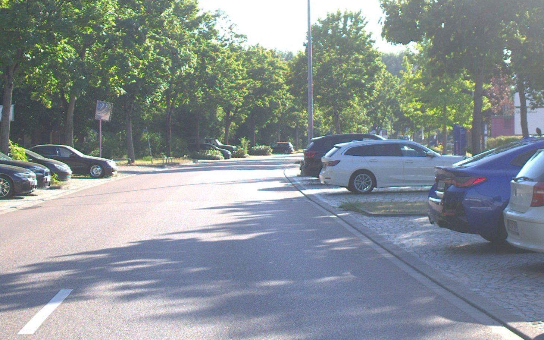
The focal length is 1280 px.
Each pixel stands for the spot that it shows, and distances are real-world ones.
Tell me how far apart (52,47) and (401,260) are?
3254cm

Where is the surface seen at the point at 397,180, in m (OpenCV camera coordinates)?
(3.37, 0.29, 34.46)

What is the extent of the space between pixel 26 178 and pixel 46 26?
22.9 ft

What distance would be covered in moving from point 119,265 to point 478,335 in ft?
21.1

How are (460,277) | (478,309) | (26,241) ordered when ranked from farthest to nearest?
1. (26,241)
2. (460,277)
3. (478,309)

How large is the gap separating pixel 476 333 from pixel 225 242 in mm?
9145

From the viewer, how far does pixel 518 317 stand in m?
11.0

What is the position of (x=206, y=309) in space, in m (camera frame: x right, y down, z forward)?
(-0.58, 1.24, 11.49)

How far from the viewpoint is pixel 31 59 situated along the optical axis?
44866 mm

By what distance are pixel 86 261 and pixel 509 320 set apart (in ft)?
22.5

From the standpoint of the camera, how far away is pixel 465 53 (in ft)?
84.8

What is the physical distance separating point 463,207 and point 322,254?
2.17 m

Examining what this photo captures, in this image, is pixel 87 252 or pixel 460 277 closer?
pixel 460 277

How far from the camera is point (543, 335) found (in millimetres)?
9937

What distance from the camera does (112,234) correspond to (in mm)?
20920

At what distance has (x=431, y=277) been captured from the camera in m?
14.3

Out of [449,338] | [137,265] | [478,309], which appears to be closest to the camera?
[449,338]

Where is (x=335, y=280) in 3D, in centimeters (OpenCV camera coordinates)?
(69, 120, 1394)

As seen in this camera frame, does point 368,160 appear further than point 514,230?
Yes

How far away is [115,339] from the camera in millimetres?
9758

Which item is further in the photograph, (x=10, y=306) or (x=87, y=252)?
(x=87, y=252)

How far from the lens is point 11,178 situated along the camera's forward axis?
37.1 meters

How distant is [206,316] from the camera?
11145mm
